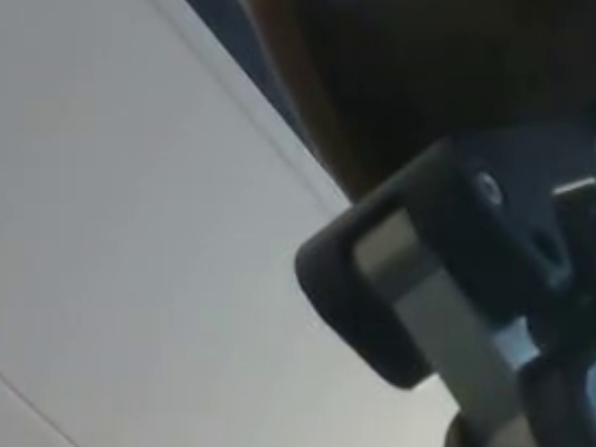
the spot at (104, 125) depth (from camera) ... 1.4 metres.
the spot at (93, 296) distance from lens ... 1.5 metres.
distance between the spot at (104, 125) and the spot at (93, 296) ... 0.2 metres.
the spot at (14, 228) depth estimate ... 1.4 metres.
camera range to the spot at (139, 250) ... 1.5 metres.
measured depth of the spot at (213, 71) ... 1.5 metres.
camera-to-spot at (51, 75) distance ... 1.4 metres.
